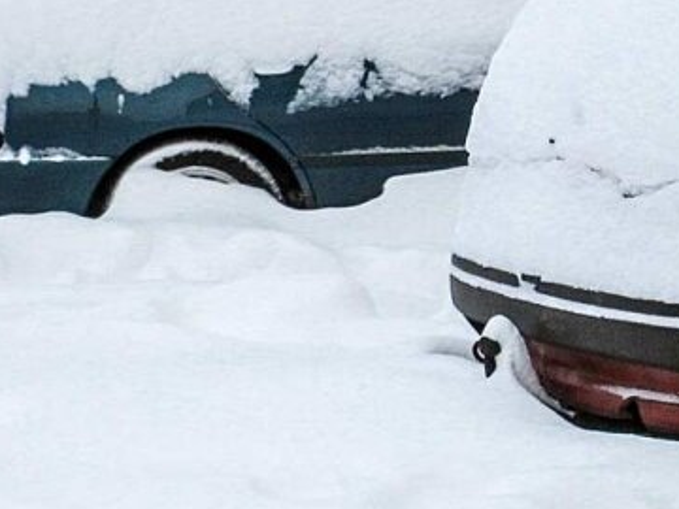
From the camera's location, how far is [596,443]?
209 inches

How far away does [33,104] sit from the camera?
759 centimetres

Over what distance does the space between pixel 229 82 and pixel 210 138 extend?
239 mm

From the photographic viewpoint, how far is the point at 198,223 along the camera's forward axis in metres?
7.71

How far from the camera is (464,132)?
25.8 ft

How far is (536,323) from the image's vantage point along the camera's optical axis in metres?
5.56

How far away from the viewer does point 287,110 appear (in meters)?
7.75

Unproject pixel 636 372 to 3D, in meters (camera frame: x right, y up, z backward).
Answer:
(0.66, -0.26, -5.37)

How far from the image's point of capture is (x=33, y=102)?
24.9 ft

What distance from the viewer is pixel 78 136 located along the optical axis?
7.65 m

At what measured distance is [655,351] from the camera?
5281mm

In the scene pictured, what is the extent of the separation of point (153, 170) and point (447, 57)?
3.37ft

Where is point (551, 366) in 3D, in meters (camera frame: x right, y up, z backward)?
(0.50, -0.26, -5.64)

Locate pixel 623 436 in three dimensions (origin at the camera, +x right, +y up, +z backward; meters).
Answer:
(0.64, -0.41, -5.43)
